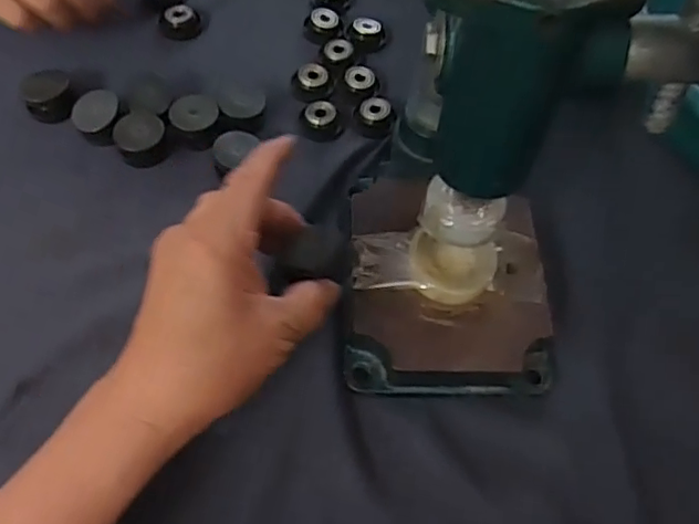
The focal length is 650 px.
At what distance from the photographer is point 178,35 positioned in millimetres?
506

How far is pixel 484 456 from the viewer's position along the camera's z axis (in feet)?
1.130

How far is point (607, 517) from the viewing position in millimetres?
333

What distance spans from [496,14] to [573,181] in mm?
247

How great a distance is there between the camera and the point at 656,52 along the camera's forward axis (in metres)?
0.258

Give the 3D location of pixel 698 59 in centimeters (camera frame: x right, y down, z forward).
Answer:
(13.9, -8.1, 26.0)

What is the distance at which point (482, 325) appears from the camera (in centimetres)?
35.1

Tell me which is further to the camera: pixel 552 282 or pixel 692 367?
pixel 552 282

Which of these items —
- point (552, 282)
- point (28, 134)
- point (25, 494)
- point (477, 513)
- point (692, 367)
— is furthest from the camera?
point (28, 134)

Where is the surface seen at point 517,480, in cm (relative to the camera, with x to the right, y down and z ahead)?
(8.7, 11.4, 34.0)

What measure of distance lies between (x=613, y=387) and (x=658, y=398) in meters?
0.025

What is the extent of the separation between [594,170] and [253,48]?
270 millimetres

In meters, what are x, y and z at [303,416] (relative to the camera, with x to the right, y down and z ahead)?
(-0.024, 0.082, 0.345)

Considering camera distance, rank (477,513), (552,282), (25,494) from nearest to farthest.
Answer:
1. (25,494)
2. (477,513)
3. (552,282)

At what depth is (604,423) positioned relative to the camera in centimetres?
35.3

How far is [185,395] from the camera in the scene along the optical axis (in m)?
0.265

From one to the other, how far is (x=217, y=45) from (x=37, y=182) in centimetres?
17.5

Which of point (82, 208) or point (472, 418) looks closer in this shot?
point (472, 418)

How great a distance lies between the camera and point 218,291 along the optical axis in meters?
0.269

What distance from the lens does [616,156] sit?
440 millimetres

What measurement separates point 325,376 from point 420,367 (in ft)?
0.172

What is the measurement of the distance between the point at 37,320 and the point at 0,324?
20 mm

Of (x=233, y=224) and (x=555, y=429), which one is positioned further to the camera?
(x=555, y=429)
